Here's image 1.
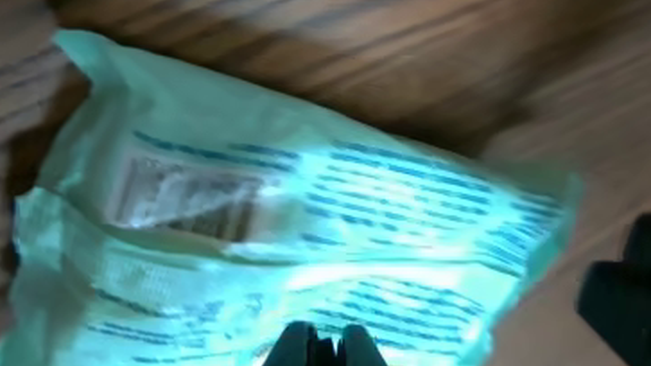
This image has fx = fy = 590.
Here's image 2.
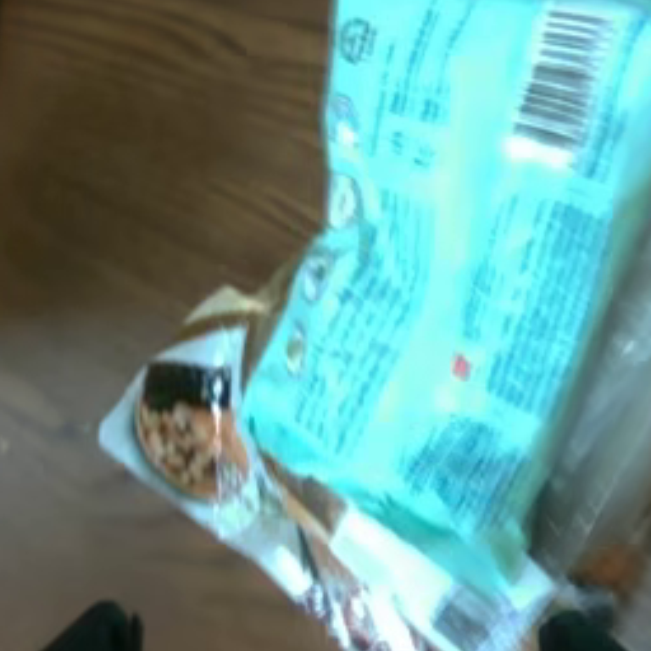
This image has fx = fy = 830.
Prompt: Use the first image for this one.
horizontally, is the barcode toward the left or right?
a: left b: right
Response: a

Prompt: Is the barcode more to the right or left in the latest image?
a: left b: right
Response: b

